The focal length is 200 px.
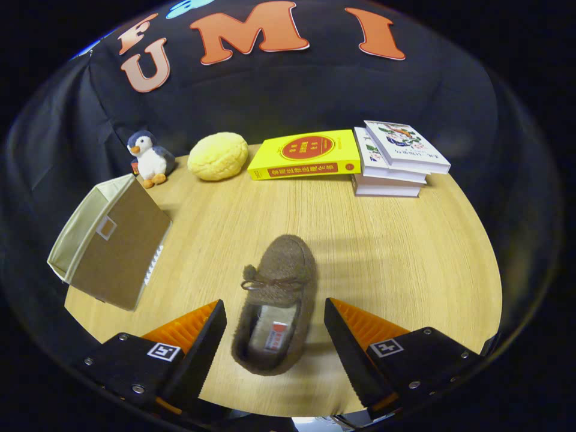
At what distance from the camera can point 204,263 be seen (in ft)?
1.123

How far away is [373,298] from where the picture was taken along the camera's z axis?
24.7cm

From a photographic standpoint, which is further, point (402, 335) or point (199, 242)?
point (199, 242)

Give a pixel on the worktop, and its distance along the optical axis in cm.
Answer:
[395,258], 28.5 cm

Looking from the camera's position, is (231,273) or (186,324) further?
(231,273)

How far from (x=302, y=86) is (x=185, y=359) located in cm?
67.9

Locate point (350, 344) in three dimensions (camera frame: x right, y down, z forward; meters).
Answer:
(0.036, 0.081, 0.083)

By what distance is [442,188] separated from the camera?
38.6 cm

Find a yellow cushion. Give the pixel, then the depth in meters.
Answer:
(218, 156), 0.454 meters

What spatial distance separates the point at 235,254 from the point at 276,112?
1.724 ft

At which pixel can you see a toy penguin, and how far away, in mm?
(149, 158), 513 mm

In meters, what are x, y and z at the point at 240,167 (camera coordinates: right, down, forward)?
(-0.126, -0.153, 0.509)

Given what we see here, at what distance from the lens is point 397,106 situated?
45.2cm

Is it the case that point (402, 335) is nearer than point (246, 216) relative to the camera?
Yes

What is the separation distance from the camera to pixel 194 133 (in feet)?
2.287

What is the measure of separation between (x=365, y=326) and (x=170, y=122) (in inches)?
37.99

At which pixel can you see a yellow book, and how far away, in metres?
(305, 155), 0.444 metres

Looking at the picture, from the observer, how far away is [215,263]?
34.0 centimetres

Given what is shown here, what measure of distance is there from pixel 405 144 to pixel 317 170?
0.757 ft

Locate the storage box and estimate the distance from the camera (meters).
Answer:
[116, 243], 0.257 meters

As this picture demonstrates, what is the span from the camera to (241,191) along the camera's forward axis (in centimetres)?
47.2

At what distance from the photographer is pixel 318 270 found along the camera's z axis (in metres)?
0.298
